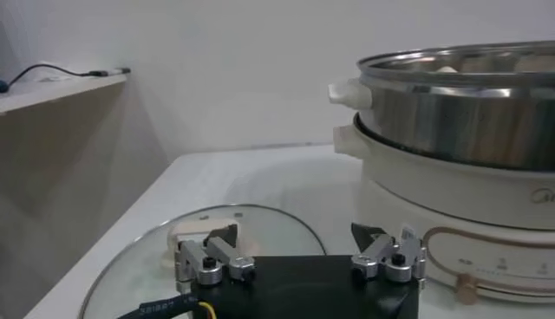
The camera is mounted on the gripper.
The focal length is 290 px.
- Camera distance of the surface at [79, 229] in inches? Leave out the unit.
= 34.2
- Next: depth of the surface at [38, 226] minus depth of the surface at [529, 58]. Answer in inches. Leave out the unit.
= 19.4
- What's the distance to the surface at [478, 302] from the camera position in inches? Leave out the unit.
= 10.8
- Would you say the surface at [349, 183] lies more than 9 inches from where the camera is?
= yes
- Say whether the surface at [197, 81] is located less than 10 inches from the camera that shot this.
= no
- Between the surface at [79, 229] and the surface at [38, 226], what's the distance in inches? Leave out the unit.
= 5.2
- What distance separates the surface at [250, 133] from the camera in inches? Leave out the unit.
= 28.0
- Find the real distance, not the image one, between the surface at [478, 302] and the surface at [529, 58]. Answer in inches. Leave out the unit.
= 13.0
